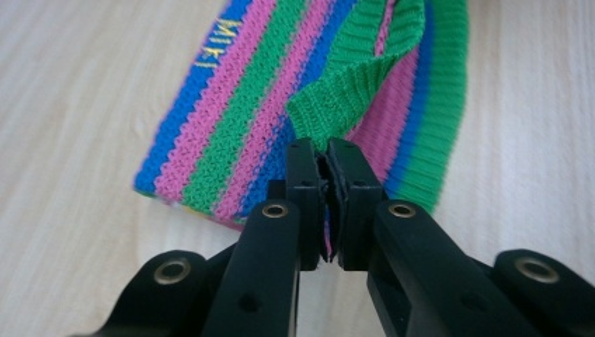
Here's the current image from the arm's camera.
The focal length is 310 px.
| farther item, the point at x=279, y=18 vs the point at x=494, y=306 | the point at x=279, y=18 |
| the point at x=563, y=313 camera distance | 5.0cm |
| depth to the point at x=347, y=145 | 10.0cm |
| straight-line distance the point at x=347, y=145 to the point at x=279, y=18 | 11.0cm |
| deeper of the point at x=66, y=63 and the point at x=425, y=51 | the point at x=66, y=63 |
